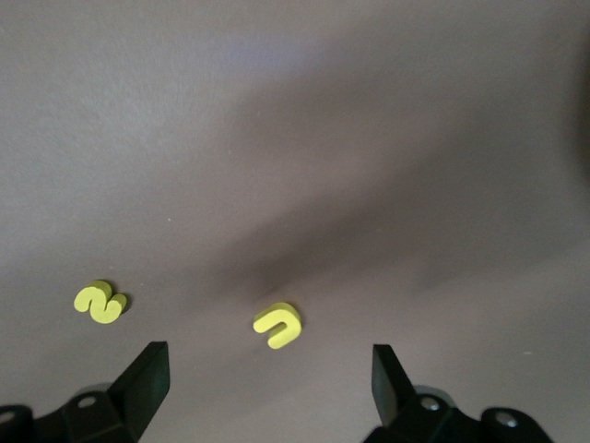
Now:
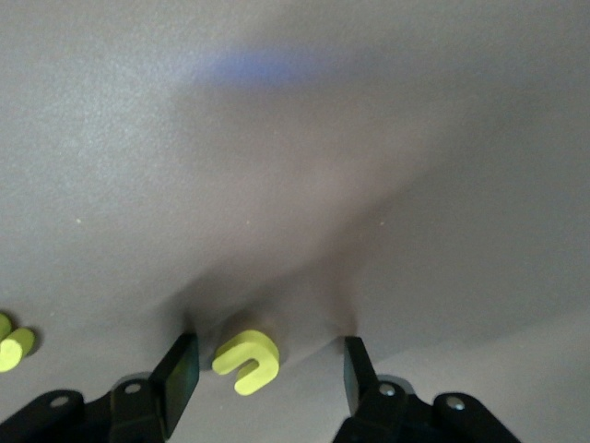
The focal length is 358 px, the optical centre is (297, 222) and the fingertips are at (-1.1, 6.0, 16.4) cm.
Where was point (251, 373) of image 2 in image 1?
[281, 332]
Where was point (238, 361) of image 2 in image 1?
[272, 323]
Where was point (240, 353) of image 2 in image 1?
[273, 318]
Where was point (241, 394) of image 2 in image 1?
[273, 348]
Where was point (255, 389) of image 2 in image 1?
[284, 344]
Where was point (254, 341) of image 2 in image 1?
[285, 309]
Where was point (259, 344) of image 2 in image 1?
[288, 311]
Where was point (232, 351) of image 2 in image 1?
[268, 316]
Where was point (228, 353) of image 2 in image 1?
[264, 318]
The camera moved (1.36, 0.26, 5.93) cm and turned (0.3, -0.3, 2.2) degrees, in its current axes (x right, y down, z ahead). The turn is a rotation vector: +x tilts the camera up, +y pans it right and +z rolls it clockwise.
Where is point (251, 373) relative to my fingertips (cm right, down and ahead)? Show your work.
Same point in image 1: (281, 332)
Lens distortion: small
Without the rotation = (281, 332) rotated by (-0.3, 0.3, -2.2) degrees = (287, 335)
Disparity in y = 335 − 373 = -38 px
Pixels from centre = 335 − 222 = 113 px
Depth = (focal length × move down − pixels from centre × move ahead) / disparity = (358 × 0.26 − 113 × 5.93) / (-38) = (93.08 − 670.09) / (-38) = -577.01 / (-38) = 15.2 cm
Right of the camera = (x − centre x) × depth / focal length = (251 − 297) × 15.2 / 358 = -2.0 cm
Down from the camera = (y − centre y) × depth / focal length = (373 − 222) × 15.2 / 358 = 6.4 cm
From the fingertips = (right, down, depth) − fingertips = (-2.0, 6.4, 15.2) − (-1.1, 6.0, 16.4) = (-0.9, 0.4, -1.2) cm
Between the fingers? yes
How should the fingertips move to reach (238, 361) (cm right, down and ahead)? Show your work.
Same point in image 1: (272, 323)
Lens distortion: small
Without the rotation = (272, 323) rotated by (-0.3, 0.3, -2.2) degrees = (278, 326)
Disparity in x = 278 − 238 = 40 px
Pixels from centre = 278 − 297 = -19 px
Depth = (focal length × move right − pixels from centre × move ahead) / disparity = (358 × 1.36 − (-19) × 5.93) / 40 = (486.88 − (-112.67)) / 40 = 599.55 / 40 = 15.0 cm
Right of the camera = (x − centre x) × depth / focal length = (238 − 297) × 15.0 / 358 = -2.5 cm
Down from the camera = (y − centre y) × depth / focal length = (361 − 222) × 15.0 / 358 = 5.8 cm
From the fingertips = (right, down, depth) − fingertips = (-2.5, 5.8, 15.0) − (-1.1, 6.0, 16.4) = (-1.4, -0.2, -1.4) cm
Between the fingers? yes
